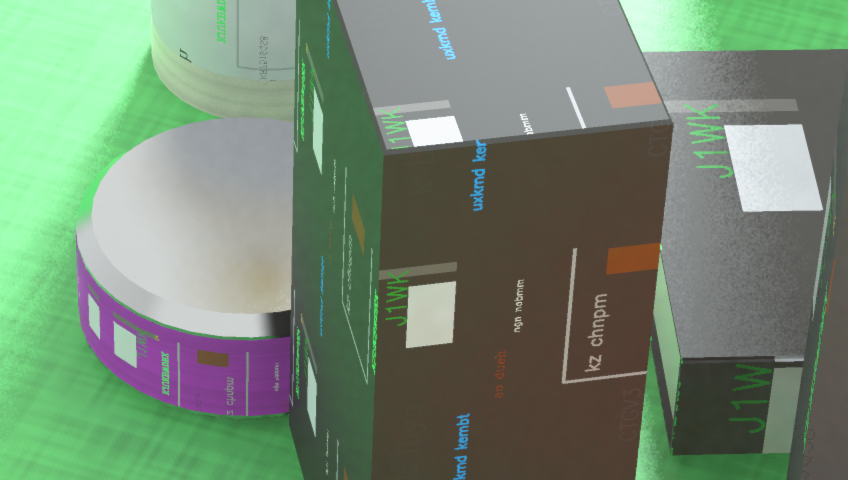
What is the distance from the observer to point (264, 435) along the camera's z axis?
853 mm

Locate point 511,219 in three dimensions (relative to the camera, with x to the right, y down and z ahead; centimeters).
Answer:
(1.8, -0.4, 70.4)

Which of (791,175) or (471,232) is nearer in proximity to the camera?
(471,232)

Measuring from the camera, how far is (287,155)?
882mm

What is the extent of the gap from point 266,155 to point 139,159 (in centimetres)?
3.2

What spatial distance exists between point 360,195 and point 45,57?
27.0 centimetres

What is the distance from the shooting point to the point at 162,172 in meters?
0.875

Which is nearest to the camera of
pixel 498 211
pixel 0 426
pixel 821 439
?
pixel 498 211

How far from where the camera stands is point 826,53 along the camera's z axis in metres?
0.929

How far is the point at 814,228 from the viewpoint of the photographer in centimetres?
87.3

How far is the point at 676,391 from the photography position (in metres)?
0.842

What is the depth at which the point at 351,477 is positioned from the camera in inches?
30.28

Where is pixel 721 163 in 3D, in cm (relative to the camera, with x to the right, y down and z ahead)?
(7.7, -2.0, 89.1)

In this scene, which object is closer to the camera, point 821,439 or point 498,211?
point 498,211

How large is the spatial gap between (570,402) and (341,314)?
55mm

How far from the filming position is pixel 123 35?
3.203 feet

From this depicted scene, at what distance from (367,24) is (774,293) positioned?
17.7cm

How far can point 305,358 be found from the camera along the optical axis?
0.816 m

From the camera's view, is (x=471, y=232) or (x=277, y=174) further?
(x=277, y=174)

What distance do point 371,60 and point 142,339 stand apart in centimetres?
16.0

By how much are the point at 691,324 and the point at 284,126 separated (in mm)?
123

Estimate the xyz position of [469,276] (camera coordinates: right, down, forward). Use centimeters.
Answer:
(0.9, 0.8, 71.2)

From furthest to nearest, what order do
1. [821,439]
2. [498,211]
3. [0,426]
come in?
[0,426] → [821,439] → [498,211]
